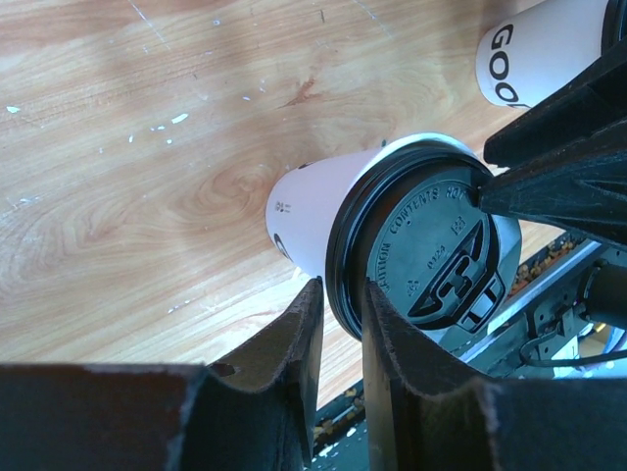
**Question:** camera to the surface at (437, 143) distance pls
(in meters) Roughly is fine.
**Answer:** Approximately 0.17 m.

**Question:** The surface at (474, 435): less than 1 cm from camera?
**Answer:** no

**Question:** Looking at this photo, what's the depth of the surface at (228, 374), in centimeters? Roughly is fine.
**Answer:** Estimated at 7 cm.

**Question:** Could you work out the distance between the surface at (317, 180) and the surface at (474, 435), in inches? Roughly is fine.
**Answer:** Close to 7 in.

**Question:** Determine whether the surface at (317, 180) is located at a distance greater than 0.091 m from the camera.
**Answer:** yes

